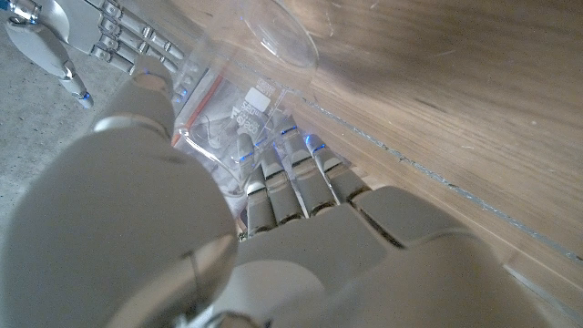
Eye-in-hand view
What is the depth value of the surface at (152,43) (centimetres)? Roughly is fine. Around 34 centimetres.
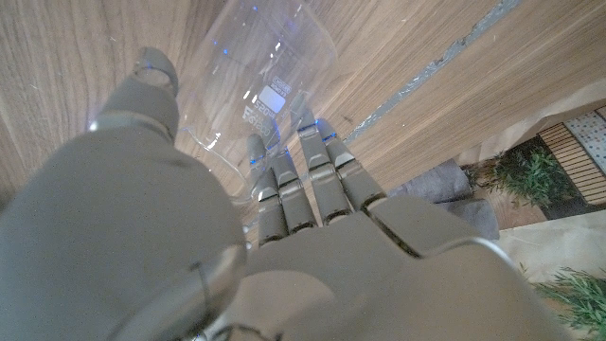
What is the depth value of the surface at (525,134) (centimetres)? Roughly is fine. Around 36 centimetres.
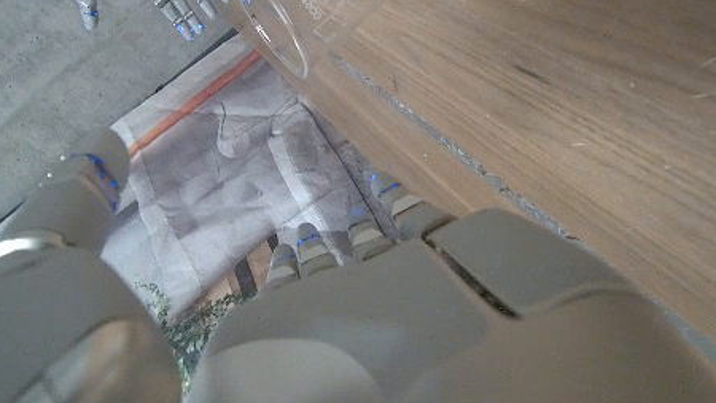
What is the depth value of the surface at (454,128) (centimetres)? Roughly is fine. Around 33 centimetres.
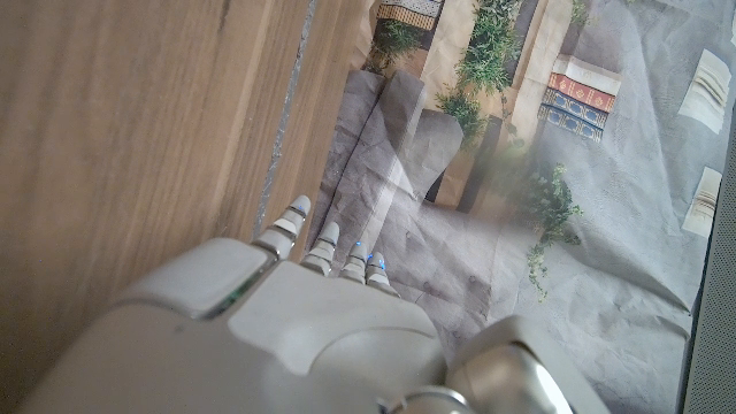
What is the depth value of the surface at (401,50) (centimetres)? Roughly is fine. Around 52 centimetres.
